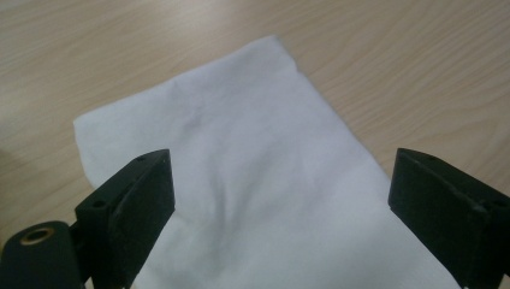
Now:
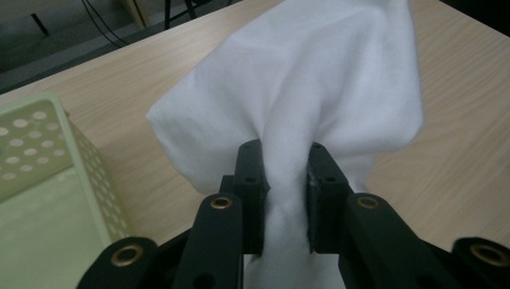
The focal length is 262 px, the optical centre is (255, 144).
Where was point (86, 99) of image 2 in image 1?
out of view
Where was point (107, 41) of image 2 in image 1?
out of view
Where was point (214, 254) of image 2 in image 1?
on the gripper
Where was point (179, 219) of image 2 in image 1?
hidden
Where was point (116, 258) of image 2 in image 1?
on the gripper
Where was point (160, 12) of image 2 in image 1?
out of view
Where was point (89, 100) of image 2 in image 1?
out of view
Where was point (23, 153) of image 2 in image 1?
out of view
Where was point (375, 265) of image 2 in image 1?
on the gripper
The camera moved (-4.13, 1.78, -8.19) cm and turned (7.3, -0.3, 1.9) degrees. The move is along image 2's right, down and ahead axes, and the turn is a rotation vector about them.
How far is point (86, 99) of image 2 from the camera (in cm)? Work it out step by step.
Same point in image 1: out of view, so can't triangulate
Depth by eye ≈ 32.1 cm
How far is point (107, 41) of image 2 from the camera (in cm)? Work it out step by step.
Same point in image 1: out of view, so can't triangulate
Depth by eye ≈ 141.3 cm
